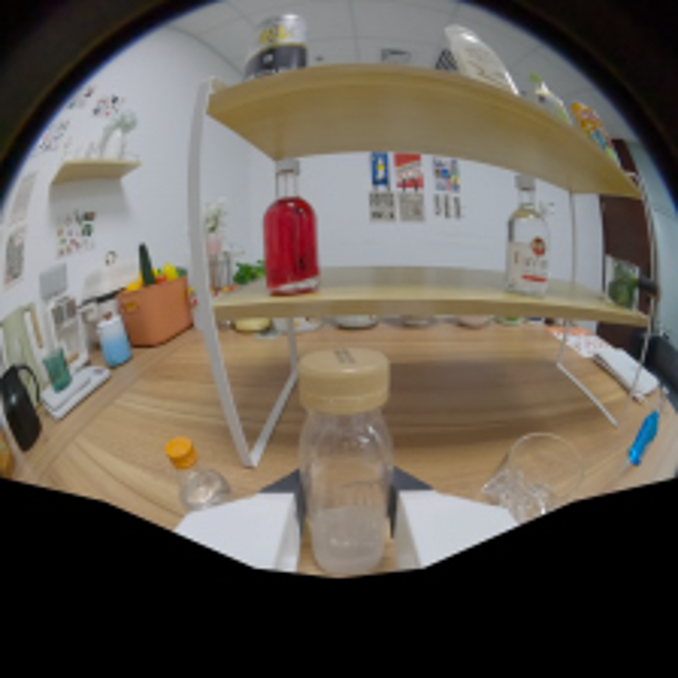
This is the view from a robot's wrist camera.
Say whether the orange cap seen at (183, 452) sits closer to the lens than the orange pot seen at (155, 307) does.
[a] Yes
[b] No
[a]
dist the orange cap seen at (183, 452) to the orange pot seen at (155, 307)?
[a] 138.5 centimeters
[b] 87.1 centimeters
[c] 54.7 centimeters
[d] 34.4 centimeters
[c]
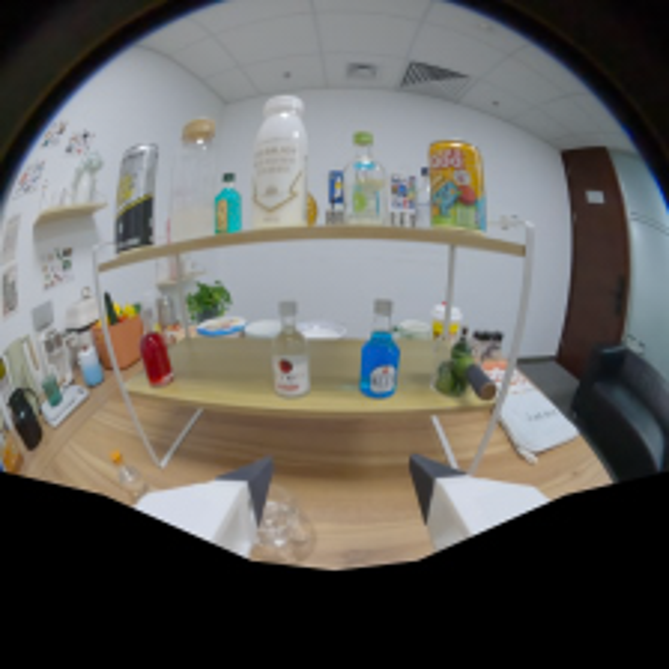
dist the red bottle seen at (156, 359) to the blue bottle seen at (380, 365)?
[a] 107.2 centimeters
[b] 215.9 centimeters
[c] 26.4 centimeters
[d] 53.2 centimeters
[c]
